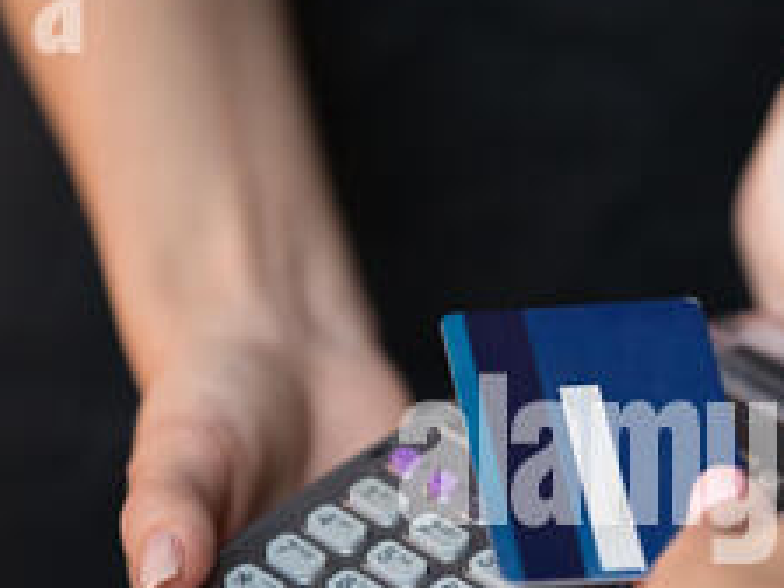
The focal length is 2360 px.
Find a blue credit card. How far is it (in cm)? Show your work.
Position in the image: (589, 432)
Endpoints: (568, 579), (603, 306)
Span in the image = √((603 - 568)² + (579 - 306)²) = 275 px
True span ≈ 5.6 cm
Depth = focal length × true span / span in the image = 2360 × 5.6 / 275 = 48.1 cm
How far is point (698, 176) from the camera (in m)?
0.69
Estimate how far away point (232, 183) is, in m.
0.62
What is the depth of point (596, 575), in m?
0.47
